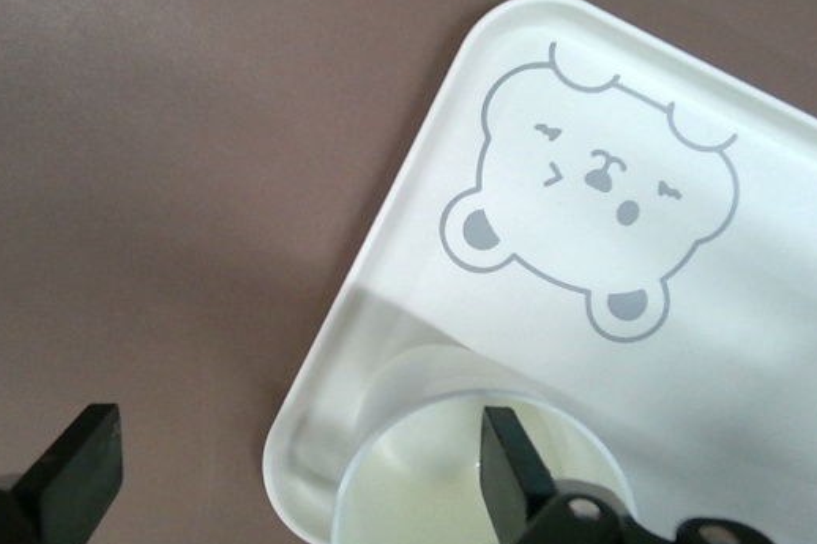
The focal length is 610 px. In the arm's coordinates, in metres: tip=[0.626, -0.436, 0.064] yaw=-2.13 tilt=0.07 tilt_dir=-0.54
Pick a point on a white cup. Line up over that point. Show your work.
White cup: pixel (402, 540)
Where the gripper would land: (312, 373)
Error right in the image ≈ 0.030 m
Error up in the image ≈ -0.050 m
Image right, in the arm's axes = (cos(yaw), sin(yaw)) = (cos(-2.13), sin(-2.13)) = (-0.531, -0.848)
Image up, in the arm's axes = (-sin(yaw), cos(yaw)) = (0.848, -0.531)
Move = error right * image right + error up * image up = 0.030 * (-0.531, -0.848) + (-0.050) * (0.848, -0.531) = (-0.058, 0.001) m
New position = tip + move = (0.626, -0.436) + (-0.058, 0.001) = (0.568, -0.435) m
Length of the move = sqrt((-0.058)^2 + 0.001^2) = 0.058 m
Lined up before moving (within 0.02 m)? 0.058 >= 0.02, so no
